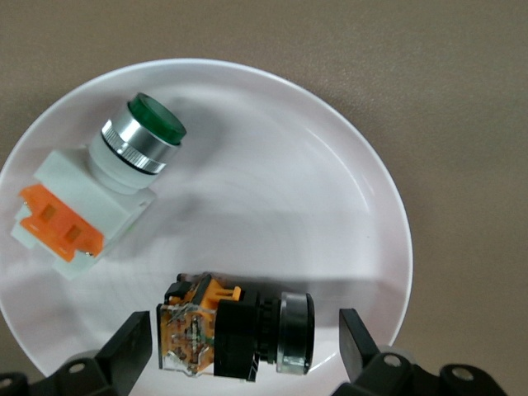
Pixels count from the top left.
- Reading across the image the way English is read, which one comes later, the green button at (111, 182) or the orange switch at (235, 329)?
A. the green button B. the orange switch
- B.
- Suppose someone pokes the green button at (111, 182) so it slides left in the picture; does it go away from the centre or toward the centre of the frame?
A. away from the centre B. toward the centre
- A.
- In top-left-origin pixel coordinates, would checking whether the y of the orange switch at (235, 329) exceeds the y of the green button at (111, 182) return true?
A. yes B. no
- A.
